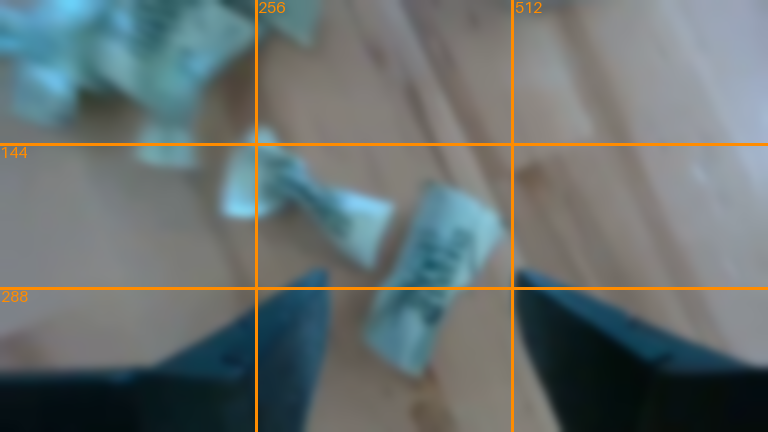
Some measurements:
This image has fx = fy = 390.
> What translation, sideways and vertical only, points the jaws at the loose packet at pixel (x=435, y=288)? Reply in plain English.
In the wrist camera view, aligning the jaws with the loose packet at pixel (x=435, y=288) takes a move of 0.4 cm to the right and 1.0 cm down.
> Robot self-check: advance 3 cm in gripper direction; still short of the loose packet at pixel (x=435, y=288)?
nope
